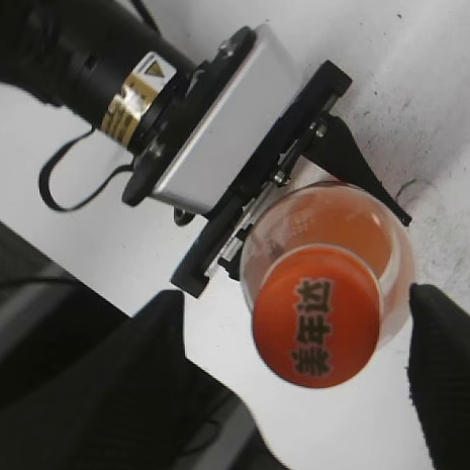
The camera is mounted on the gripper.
- What tool-frame translation puts the tip on the orange cap? Use a full sentence.
- The arm brings its fingertips to the orange cap by translating the gripper 4 millimeters right, 12 millimeters up and 11 millimeters back.
- What planar nudge makes the fingers point straight at the bottle? Use a full sentence.
- For the TCP to aim directly at the bottle, the required in-plane correction is 6 millimeters right and 20 millimeters up.
- How far must I translate sideways so my jaws align with the label at (153, 73)? Use a full sentence.
- The side-to-side move that centers the gripper on the label at (153, 73) is 63 millimeters left.
